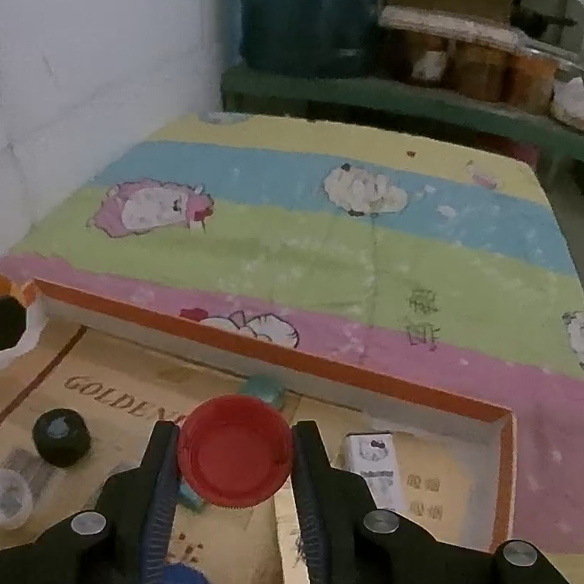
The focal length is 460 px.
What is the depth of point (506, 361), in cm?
26.6
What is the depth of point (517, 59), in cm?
61.1
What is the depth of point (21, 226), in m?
0.399
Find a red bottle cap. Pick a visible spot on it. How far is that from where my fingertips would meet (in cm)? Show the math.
Where the fingertips would meet: pixel (242, 441), depth ~ 12.9 cm
Red bottle cap: pixel (237, 445), depth ~ 11.5 cm
Forward = object depth - fingertip depth = 11.5 - 12.9 = -1.4 cm
Right of the fingertips ~ -0.2 cm
Down from the fingertips ~ -0.3 cm
Total distance = sqrt(forward**2 + right**2 + down**2) = sqrt((-1.4)**2 + (-0.2)**2 + (-0.3)**2) = 1.4 cm
